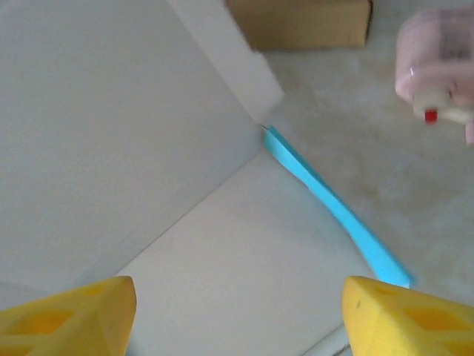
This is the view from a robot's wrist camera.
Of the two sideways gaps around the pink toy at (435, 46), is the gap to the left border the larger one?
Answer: Yes
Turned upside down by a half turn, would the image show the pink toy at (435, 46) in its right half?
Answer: No
